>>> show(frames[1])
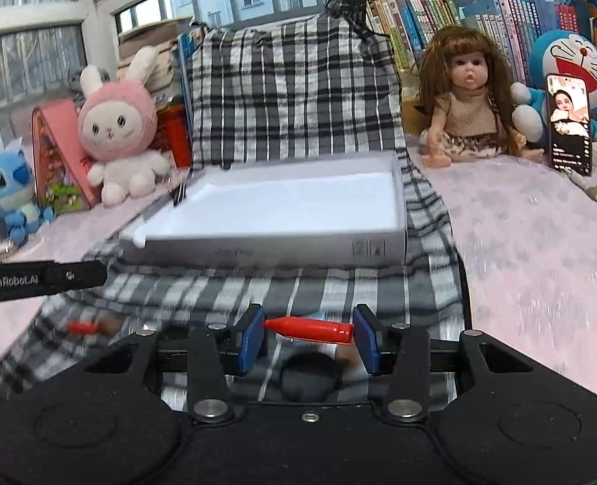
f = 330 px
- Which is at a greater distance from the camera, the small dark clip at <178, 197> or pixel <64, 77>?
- Pixel <64, 77>.
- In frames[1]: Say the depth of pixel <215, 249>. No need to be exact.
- 30cm.
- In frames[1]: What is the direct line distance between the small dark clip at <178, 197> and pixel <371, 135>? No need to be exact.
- 32cm.
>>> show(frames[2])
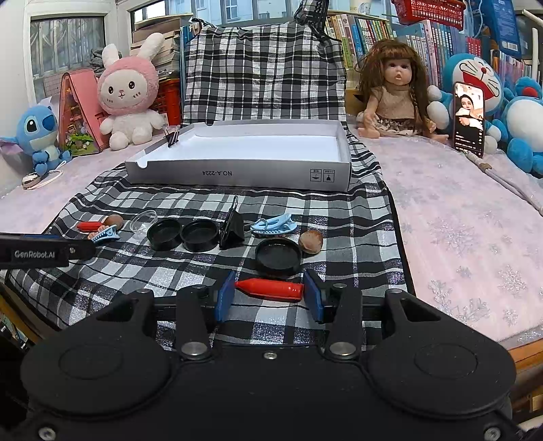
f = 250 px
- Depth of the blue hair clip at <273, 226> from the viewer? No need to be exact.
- 21cm.
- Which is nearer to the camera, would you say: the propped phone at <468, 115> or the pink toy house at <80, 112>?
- The propped phone.
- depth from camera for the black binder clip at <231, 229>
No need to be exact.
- 20cm.
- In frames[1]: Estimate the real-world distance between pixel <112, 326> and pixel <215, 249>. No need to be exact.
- 12cm.
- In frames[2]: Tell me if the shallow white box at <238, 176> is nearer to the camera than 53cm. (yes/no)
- Yes.
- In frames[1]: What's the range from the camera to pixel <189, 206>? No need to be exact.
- 44cm.
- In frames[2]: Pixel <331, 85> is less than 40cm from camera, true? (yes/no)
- No.
